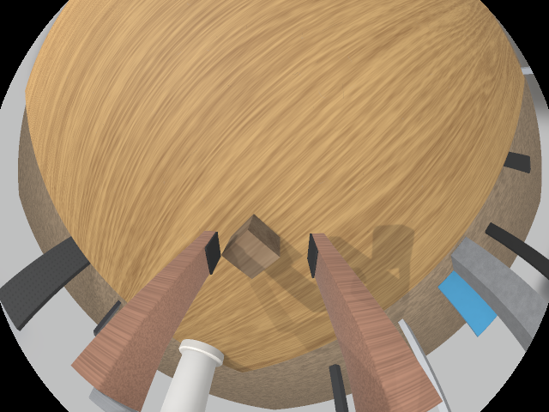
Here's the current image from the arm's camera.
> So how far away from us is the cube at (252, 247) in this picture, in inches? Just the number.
5.4
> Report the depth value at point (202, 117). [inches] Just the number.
5.4
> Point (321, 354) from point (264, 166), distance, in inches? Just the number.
81.0
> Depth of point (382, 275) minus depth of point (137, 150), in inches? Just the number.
1.5
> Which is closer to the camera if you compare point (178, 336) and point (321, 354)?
point (178, 336)
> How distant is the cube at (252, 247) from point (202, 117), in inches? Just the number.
4.7
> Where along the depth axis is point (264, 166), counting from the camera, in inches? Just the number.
5.9
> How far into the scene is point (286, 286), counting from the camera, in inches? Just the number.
7.5
